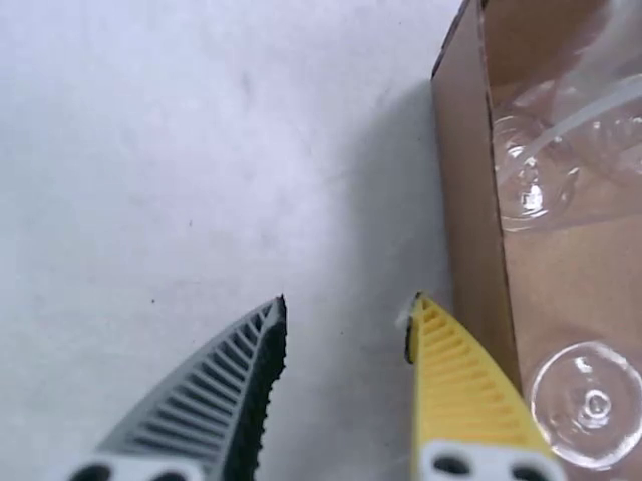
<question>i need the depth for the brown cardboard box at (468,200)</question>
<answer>13.0cm.</answer>
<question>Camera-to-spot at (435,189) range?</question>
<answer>The depth is 16.1cm.</answer>
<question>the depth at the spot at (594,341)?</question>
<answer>Its depth is about 15.2cm.</answer>
